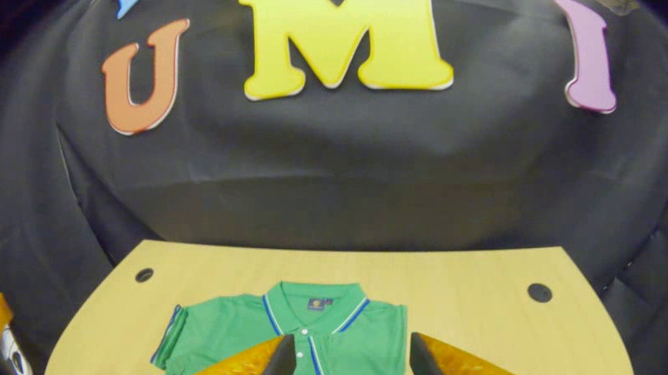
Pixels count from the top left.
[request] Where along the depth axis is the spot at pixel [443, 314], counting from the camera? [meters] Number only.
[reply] 0.365
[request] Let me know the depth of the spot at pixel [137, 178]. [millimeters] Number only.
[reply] 564
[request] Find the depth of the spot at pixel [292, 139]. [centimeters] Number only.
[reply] 49.1
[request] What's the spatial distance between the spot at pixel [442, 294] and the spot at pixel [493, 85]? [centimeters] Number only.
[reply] 44.3
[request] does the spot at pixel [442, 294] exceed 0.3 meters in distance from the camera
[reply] Yes
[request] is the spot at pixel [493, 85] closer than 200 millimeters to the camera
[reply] No
